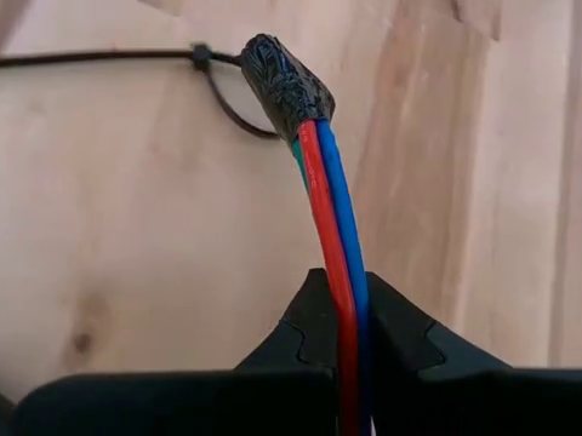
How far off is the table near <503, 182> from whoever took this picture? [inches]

6.8

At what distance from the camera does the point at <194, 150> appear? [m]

0.136

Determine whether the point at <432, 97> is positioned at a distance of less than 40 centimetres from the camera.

yes

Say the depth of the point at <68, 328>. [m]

0.117

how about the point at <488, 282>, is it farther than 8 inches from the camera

no

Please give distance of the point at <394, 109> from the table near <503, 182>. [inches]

2.4

